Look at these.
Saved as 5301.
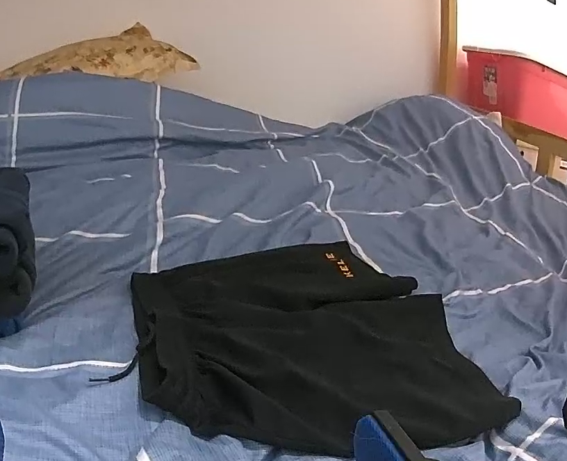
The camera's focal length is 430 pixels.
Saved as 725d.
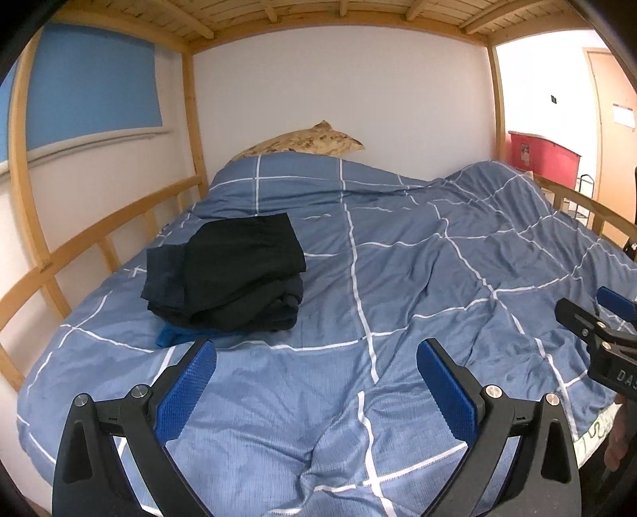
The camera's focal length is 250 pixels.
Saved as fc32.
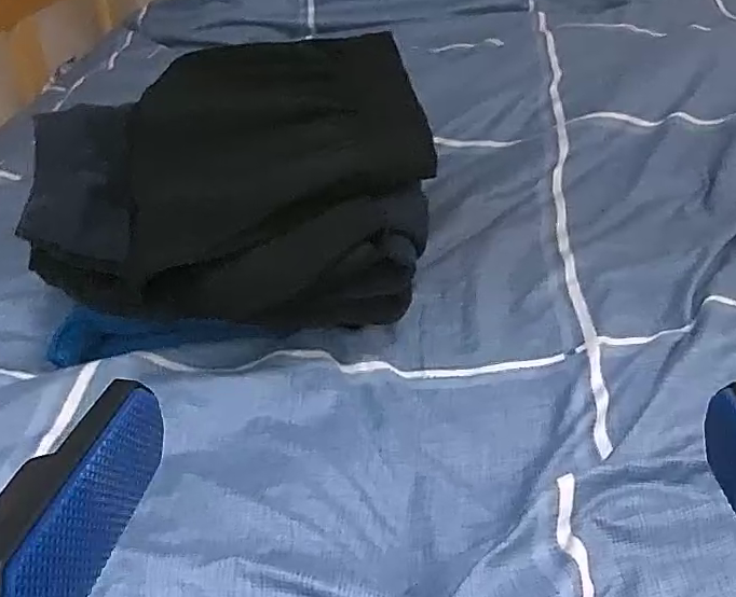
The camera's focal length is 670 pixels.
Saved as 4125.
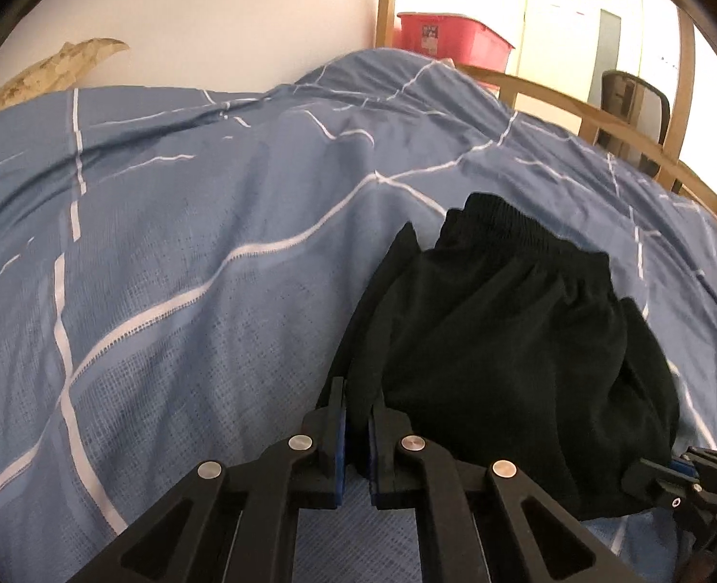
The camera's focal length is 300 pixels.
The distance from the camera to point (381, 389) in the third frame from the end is 11.3 inches.
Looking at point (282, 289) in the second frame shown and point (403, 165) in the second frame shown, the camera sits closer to point (282, 289) in the second frame shown.
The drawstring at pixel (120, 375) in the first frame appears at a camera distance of 13.2 inches.
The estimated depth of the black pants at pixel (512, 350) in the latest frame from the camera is 4.4 inches.
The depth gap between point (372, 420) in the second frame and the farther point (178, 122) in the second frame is 34.0 inches.
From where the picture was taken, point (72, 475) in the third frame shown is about 3.4 inches away.
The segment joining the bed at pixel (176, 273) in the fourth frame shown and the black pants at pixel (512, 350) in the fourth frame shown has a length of 6.8 inches.
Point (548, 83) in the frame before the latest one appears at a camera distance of 26.2 inches.
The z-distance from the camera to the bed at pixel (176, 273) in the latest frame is 5.5 inches.
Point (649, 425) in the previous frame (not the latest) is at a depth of 13.3 inches.
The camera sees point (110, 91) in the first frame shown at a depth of 36.4 inches.
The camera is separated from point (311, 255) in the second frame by 24.2 inches.
